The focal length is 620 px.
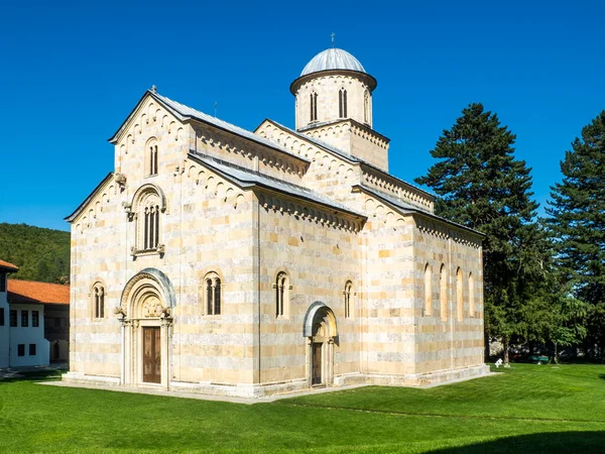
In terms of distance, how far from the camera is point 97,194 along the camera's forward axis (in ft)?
98.1

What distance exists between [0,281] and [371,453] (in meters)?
40.8

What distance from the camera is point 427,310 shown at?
30062mm

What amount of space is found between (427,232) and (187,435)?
17.7 metres

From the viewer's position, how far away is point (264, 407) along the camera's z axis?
20.9m

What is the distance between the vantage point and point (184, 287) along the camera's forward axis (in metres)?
26.0

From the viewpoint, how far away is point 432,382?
94.8ft

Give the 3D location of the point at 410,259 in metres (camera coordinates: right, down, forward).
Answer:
(5.02, 1.52, 28.84)

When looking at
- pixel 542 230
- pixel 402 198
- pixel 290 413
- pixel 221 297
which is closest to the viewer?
pixel 290 413

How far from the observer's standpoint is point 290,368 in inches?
992

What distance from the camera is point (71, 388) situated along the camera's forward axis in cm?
2666

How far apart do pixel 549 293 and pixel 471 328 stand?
15539mm

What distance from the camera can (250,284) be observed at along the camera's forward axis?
78.0ft

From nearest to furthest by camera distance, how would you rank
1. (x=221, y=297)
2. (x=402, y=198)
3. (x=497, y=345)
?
1. (x=221, y=297)
2. (x=402, y=198)
3. (x=497, y=345)

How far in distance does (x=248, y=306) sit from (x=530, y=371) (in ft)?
71.4

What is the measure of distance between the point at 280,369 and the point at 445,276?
1148 centimetres

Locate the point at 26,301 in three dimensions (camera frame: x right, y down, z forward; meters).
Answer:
(-21.71, 5.83, 49.06)

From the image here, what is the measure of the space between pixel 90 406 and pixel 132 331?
20.8 feet

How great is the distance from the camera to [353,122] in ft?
120

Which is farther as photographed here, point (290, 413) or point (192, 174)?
point (192, 174)

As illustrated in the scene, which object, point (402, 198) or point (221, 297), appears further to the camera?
point (402, 198)

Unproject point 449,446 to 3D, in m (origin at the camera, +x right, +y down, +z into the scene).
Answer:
(3.27, 4.89, 13.88)
